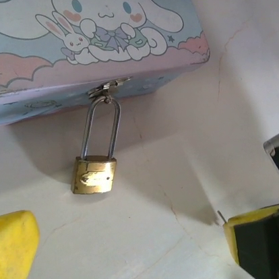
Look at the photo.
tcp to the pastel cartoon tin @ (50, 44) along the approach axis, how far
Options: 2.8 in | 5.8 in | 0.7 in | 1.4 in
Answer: 2.8 in
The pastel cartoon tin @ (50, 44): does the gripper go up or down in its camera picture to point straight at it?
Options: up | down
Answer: up
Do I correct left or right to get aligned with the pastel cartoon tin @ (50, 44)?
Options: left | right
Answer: left
